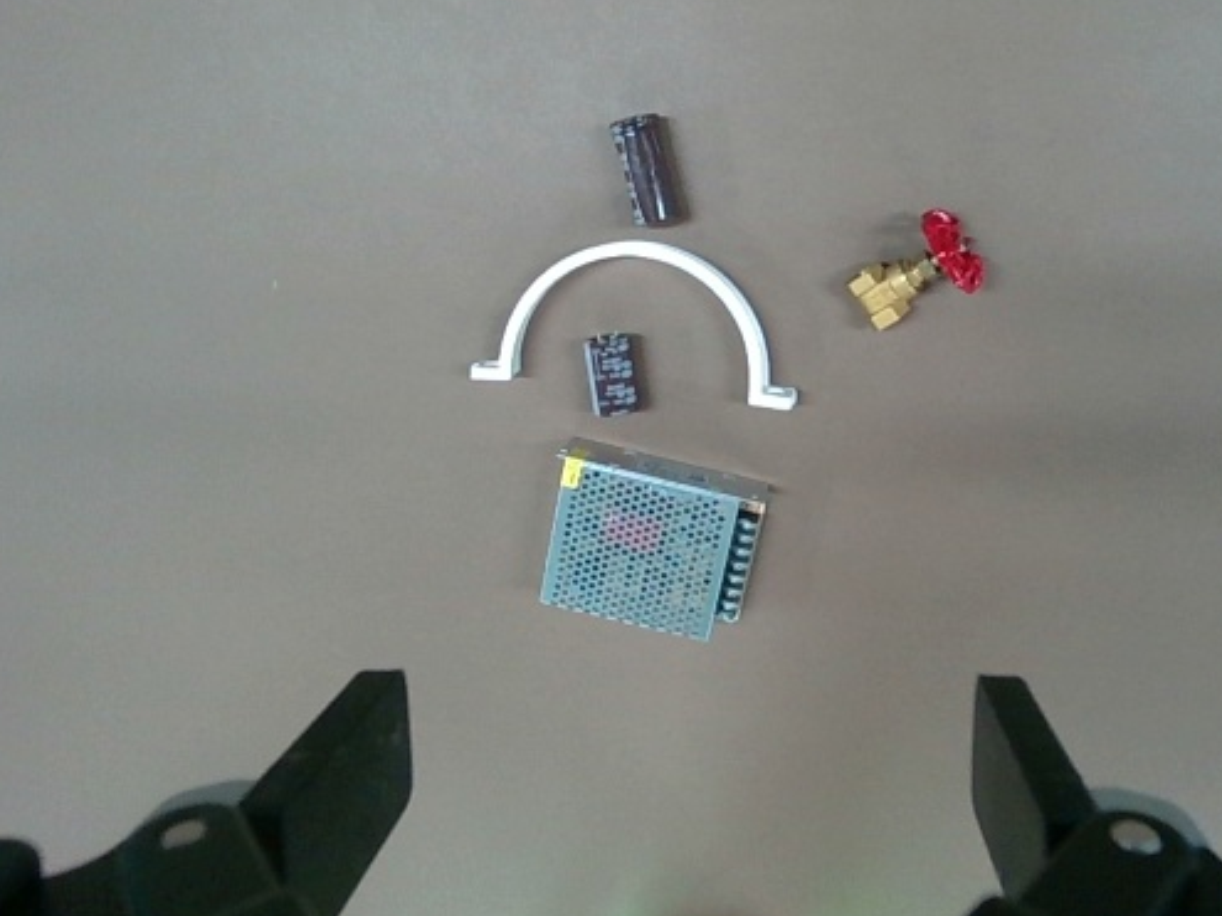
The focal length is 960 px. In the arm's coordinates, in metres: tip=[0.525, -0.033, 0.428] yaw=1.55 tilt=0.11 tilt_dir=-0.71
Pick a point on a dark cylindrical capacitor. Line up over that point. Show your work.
Dark cylindrical capacitor: pixel (640, 134)
Spot straight below the gripper: (784, 345)
Offset right in the image ~ -0.080 m
Offset up in the image ~ 0.126 m
Image right, in the arm's axes = (cos(yaw), sin(yaw)) = (cos(1.55), sin(1.55)) = (0.021, 1.000)
Image up, in the arm's axes = (-sin(yaw), cos(yaw)) = (-1.000, 0.021)
Move = offset right * image right + offset up * image up = -0.080 * (0.021, 1.000) + 0.126 * (-1.000, 0.021) = (-0.128, -0.077) m
New position = tip + move = (0.525, -0.033) + (-0.128, -0.077) = (0.397, -0.110) m
Length of the move = sqrt((-0.128)**2 + (-0.077)**2) = 0.149 m
Already lined up (within 0.02 m)? 0.149 >= 0.02, so no
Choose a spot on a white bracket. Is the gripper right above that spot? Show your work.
White bracket: pixel (768, 393)
Spot straight below the gripper: (784, 345)
Offset right in the image ~ -0.008 m
Offset up in the image ~ -0.026 m
Image right, in the arm's axes = (cos(yaw), sin(yaw)) = (cos(1.55), sin(1.55)) = (0.021, 1.000)
Image up, in the arm's axes = (-sin(yaw), cos(yaw)) = (-1.000, 0.021)
Move = offset right * image right + offset up * image up = -0.008 * (0.021, 1.000) + (-0.026) * (-1.000, 0.021) = (0.026, -0.009) m
New position = tip + move = (0.525, -0.033) + (0.026, -0.009) = (0.551, -0.042) m
Length of the move = sqrt(0.026**2 + (-0.009)**2) = 0.028 m
Lined up (within 0.02 m)? 0.028 >= 0.02, so no
